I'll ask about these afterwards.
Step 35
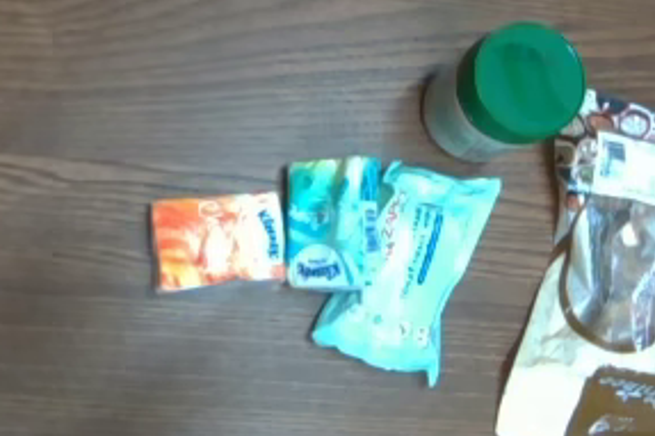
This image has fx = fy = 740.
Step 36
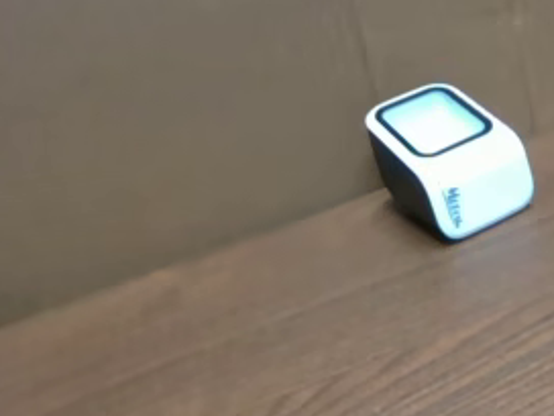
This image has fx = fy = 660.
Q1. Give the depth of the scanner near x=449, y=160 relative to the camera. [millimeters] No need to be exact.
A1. Somewhere near 496mm.

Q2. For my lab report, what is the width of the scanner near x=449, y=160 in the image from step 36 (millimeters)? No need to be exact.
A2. Around 110mm, I'd say.

